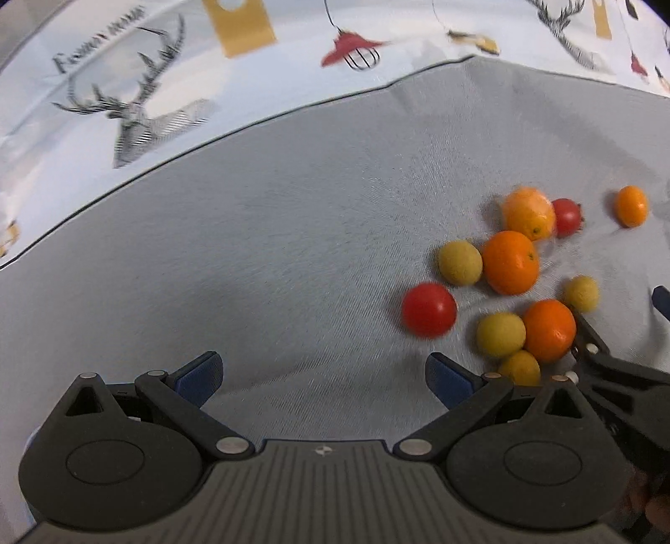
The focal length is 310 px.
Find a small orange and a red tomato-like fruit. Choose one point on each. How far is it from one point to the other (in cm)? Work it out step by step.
Small orange: at (510, 257), depth ≈ 14.4 cm
Red tomato-like fruit: at (429, 306), depth ≈ 14.9 cm
Difference in the image plane ≈ 5.2 cm
Depth difference = 14.9 − 14.4 = 0.5 cm
Total distance = √(difference in the image plane² + depth difference²) = √(5.2² + 0.5²) = 5.2 cm
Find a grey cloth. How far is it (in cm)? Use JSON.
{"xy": [275, 248], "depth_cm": 18.7}
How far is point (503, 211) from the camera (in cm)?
17.1
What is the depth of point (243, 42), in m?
0.26
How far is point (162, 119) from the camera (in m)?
0.25
